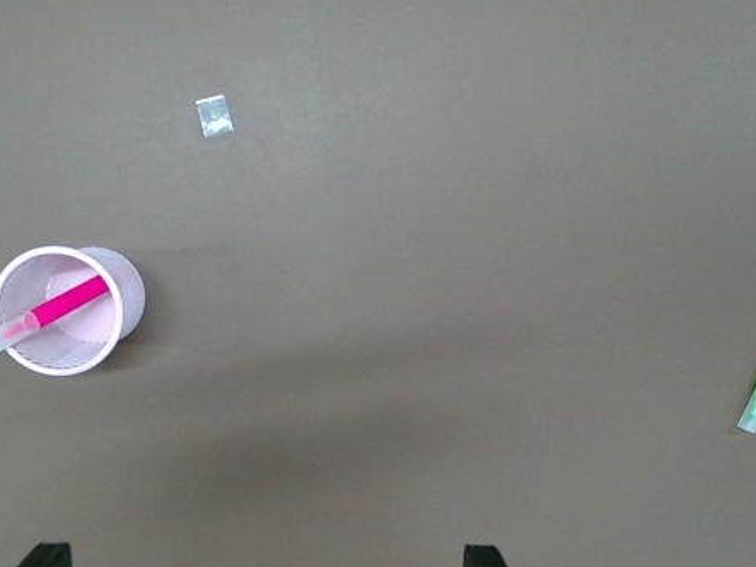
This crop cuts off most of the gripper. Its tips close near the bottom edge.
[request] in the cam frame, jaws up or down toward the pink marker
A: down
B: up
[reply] B
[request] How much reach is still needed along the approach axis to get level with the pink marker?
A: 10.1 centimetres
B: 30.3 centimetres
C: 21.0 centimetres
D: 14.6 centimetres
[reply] B
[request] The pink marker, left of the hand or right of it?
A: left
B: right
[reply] A
